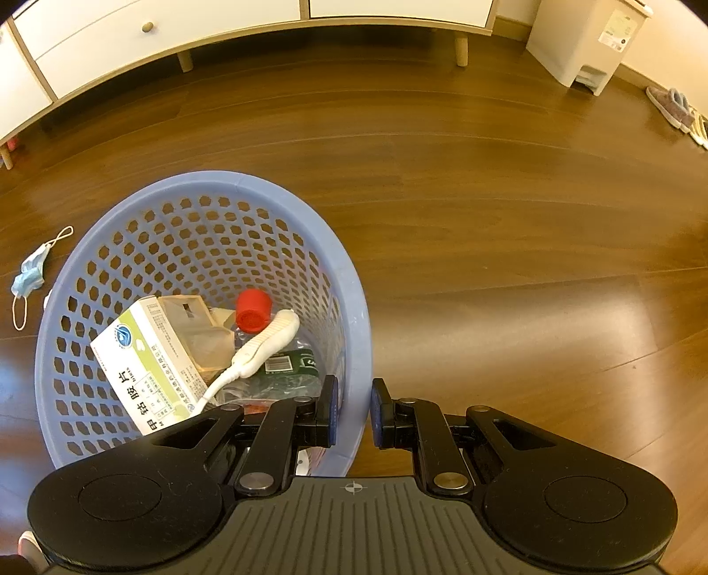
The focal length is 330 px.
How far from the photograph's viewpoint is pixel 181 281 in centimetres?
23.9

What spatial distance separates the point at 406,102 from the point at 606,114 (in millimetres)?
622

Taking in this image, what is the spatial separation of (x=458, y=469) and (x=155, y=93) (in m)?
0.871

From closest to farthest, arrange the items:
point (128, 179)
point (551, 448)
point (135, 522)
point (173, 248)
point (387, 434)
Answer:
point (135, 522)
point (551, 448)
point (387, 434)
point (173, 248)
point (128, 179)

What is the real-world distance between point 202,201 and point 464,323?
320mm

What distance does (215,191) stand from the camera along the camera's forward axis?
177 millimetres

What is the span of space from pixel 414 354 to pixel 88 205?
614 mm

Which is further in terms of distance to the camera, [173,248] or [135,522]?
[173,248]

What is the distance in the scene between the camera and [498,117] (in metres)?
0.526

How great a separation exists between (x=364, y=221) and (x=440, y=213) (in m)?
0.109

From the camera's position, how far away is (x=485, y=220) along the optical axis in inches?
17.33

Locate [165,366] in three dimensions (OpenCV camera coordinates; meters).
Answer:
(-0.118, 0.036, 0.184)

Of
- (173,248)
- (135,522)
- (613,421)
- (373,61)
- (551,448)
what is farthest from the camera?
(373,61)

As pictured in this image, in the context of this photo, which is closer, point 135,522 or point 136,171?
point 135,522

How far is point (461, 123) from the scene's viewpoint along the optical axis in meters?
0.511

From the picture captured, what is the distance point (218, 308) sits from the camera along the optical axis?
28.3 cm

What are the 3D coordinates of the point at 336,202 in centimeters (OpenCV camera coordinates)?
(-2.2, -14.6, 44.1)

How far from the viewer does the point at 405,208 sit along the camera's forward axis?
44.1cm

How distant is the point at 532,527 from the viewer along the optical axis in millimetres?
42

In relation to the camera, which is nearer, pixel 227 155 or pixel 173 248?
pixel 173 248

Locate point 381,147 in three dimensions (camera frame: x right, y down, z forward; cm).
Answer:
(4.6, -25.5, 48.0)

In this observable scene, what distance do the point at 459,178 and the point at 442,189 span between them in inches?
1.71

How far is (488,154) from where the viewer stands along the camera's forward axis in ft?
1.598
